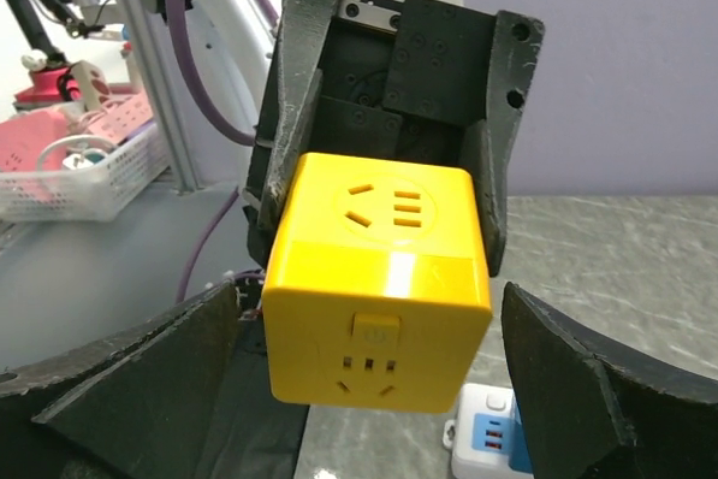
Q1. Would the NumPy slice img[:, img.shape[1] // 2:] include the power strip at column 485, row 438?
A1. yes

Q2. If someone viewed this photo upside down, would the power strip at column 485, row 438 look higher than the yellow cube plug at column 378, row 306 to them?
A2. yes

